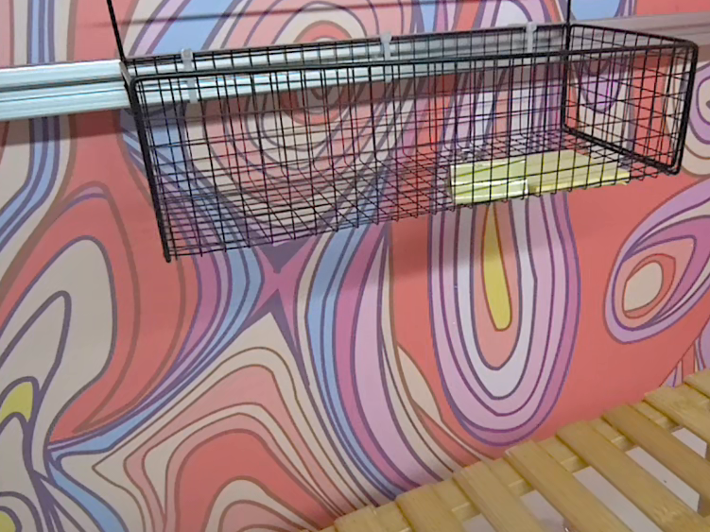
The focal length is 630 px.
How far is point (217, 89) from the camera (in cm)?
45.3
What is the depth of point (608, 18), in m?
0.611
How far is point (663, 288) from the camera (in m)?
0.776
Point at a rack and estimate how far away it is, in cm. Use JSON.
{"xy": [296, 139], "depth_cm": 53.5}
